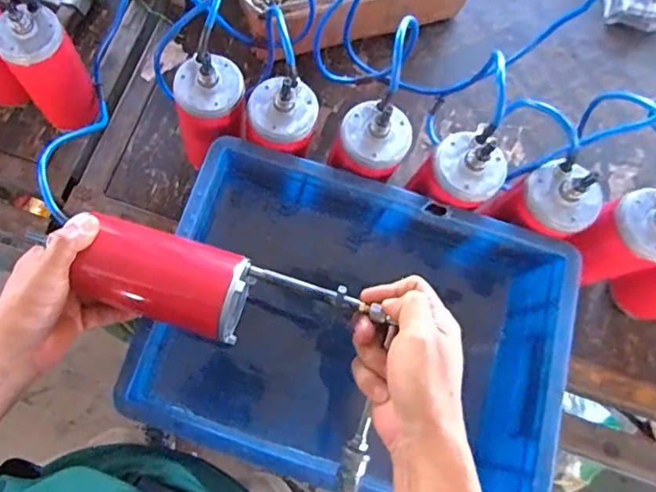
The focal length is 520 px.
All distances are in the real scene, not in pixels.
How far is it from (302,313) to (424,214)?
217mm

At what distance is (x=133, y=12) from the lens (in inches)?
28.64

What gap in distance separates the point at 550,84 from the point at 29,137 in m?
0.742

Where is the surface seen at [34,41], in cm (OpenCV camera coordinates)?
(-32.0, -22.3, 51.9)

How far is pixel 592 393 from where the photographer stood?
0.705 meters

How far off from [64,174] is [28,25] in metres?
0.208

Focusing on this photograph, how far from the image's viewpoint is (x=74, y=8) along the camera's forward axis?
688 millimetres

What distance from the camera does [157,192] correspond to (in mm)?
672

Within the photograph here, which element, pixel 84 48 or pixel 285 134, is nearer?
pixel 285 134

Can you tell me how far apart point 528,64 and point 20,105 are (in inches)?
28.76

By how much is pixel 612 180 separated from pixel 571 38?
0.220 metres

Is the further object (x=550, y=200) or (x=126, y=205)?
(x=126, y=205)

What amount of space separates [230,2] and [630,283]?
2.109 feet

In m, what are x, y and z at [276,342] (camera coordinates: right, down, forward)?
(-0.070, 0.122, 0.679)

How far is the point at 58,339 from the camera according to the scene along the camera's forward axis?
432mm

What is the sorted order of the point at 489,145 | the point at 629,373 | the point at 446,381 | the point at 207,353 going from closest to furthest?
the point at 446,381, the point at 489,145, the point at 207,353, the point at 629,373

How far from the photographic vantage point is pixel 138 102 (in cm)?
69.2

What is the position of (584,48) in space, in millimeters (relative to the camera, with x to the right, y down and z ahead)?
(373, -295, 815)

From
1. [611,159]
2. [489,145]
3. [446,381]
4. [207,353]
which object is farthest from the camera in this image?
[611,159]

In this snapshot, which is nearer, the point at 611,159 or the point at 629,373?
the point at 629,373

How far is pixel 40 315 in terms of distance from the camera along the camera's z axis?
0.405 meters

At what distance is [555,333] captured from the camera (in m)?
0.555

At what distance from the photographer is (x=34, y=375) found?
41.9cm
